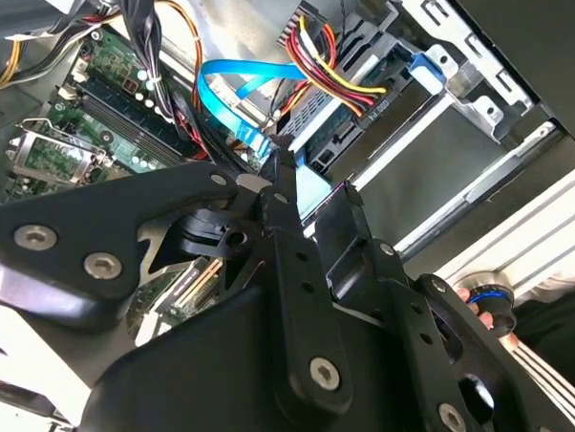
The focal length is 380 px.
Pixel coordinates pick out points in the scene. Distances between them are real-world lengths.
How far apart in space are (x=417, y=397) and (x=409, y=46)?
0.154 meters

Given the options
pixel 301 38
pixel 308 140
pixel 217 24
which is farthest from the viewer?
pixel 217 24

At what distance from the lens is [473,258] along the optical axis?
0.438 m

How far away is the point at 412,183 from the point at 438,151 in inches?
1.14

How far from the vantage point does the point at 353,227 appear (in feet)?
0.422

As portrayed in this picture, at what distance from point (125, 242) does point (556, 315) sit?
0.819m

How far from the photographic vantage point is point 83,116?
1.065 ft

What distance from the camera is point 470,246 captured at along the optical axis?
0.204 m

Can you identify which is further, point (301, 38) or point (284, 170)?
point (301, 38)

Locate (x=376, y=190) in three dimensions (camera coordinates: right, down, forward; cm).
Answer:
(7.3, -2.1, 31.1)

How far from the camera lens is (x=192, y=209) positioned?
0.320 ft

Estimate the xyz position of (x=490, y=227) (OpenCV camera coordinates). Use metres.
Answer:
(0.106, 0.006, 0.197)

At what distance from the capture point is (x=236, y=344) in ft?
0.226

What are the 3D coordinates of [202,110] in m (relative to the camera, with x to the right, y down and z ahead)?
(-0.063, -0.078, 0.279)

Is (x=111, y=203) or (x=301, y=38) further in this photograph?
(x=301, y=38)

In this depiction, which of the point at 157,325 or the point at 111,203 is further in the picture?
the point at 157,325

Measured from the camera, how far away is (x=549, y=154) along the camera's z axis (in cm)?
17.6

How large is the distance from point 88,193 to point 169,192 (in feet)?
0.062

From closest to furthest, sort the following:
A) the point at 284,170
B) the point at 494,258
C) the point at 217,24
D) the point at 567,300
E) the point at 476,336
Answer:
1. the point at 476,336
2. the point at 284,170
3. the point at 217,24
4. the point at 494,258
5. the point at 567,300

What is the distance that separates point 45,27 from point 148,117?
108mm

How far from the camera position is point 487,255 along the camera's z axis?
43.5 cm

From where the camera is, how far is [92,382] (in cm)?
5.8

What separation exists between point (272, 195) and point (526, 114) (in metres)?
0.131
